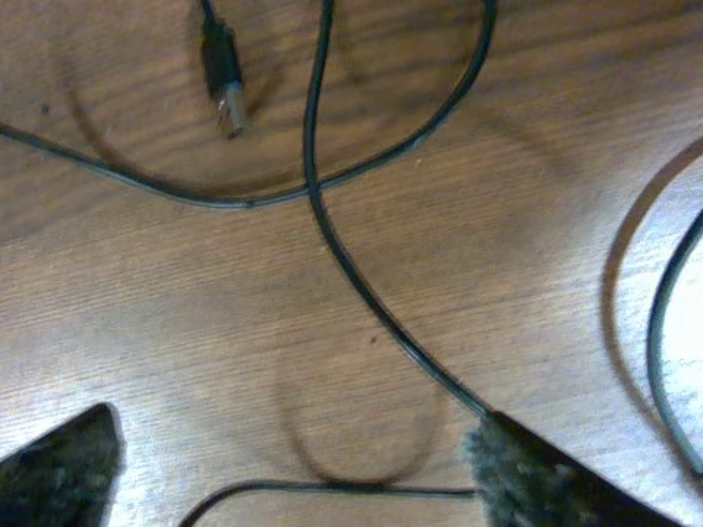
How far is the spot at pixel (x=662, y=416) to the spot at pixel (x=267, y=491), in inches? 5.9 inches
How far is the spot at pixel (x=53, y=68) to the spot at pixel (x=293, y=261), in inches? 4.0 inches
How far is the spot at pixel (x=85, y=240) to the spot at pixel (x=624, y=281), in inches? 7.3 inches
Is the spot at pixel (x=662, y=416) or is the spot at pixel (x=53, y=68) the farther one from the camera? the spot at pixel (x=662, y=416)
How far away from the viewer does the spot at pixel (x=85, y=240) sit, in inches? 6.3 inches
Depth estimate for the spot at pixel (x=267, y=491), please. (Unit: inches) 7.3 inches
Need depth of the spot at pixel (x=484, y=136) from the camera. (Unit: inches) 6.1 inches
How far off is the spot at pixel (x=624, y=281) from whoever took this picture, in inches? 6.7 inches
